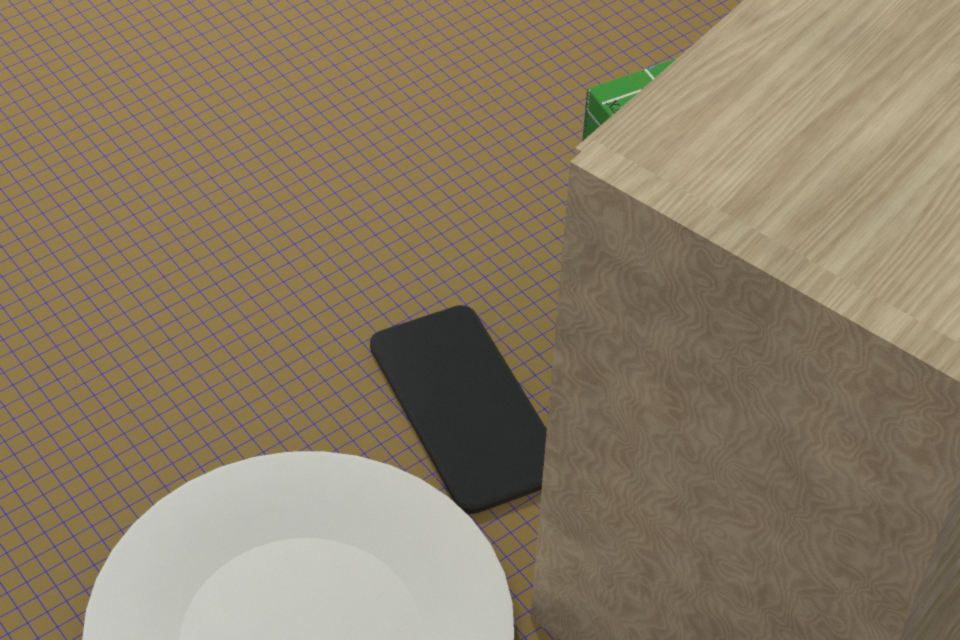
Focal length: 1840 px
Quick one: depth of the phone seen at (464, 407) in centimeters?
108.9 centimetres

Find the depth of the spot at pixel (573, 510). Measure in centimeters.
90.6 centimetres

Depth of the spot at pixel (322, 516) from the viewer in centimeters?
103.5 centimetres

Depth estimate for the spot at pixel (336, 495), please. Measure in centimeters.
103.9 centimetres

Depth estimate for the spot at pixel (383, 572), please. Measure in centimeters.
101.7 centimetres

